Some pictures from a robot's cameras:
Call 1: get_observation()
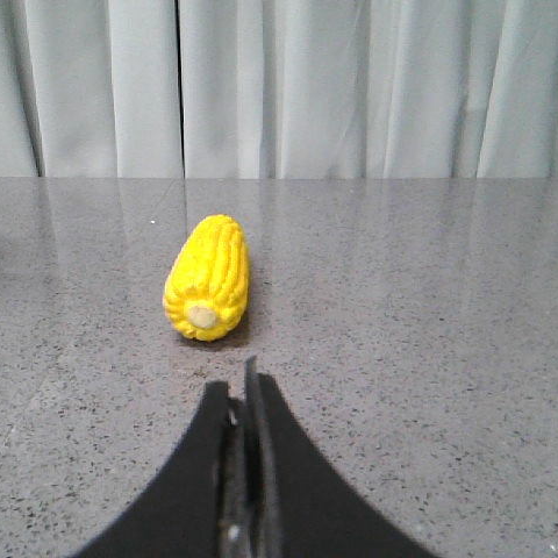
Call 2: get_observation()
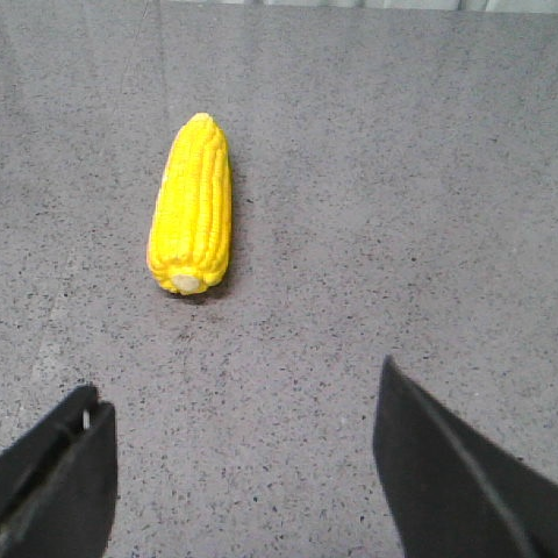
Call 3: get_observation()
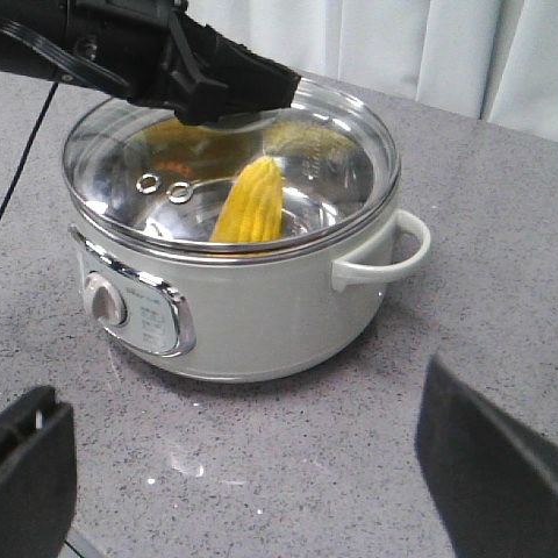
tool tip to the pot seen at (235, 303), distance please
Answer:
Approx. 0.233 m.
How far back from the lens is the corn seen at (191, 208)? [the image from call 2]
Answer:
Approx. 0.362 m.
